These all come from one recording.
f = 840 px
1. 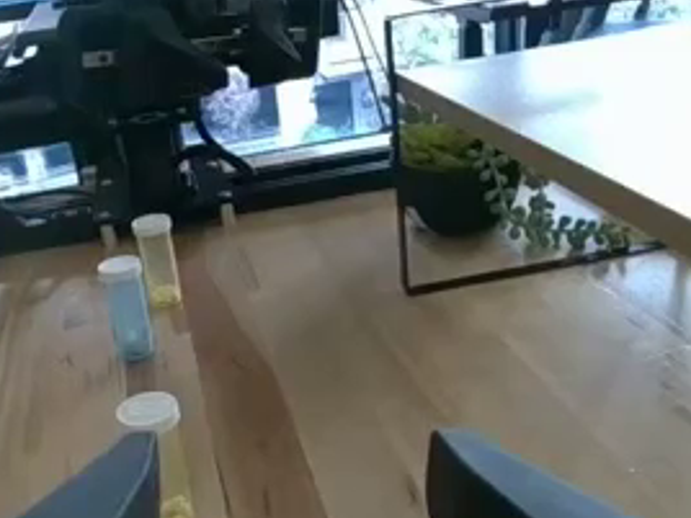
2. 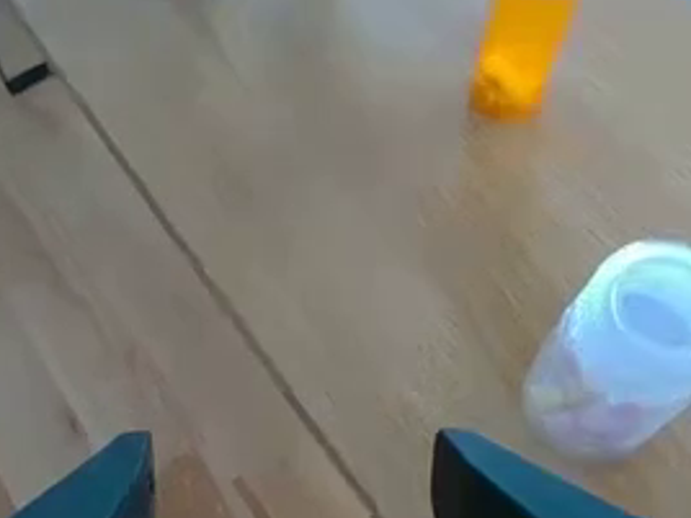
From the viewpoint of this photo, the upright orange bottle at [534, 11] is 0.243 m away.
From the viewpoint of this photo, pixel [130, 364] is 0.390 m away.
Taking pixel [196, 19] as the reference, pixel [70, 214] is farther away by 0.128 m.
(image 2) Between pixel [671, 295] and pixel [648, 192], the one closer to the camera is pixel [671, 295].
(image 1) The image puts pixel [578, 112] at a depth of 0.389 m.
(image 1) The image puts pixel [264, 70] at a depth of 0.572 m.
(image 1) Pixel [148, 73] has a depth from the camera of 0.550 m.
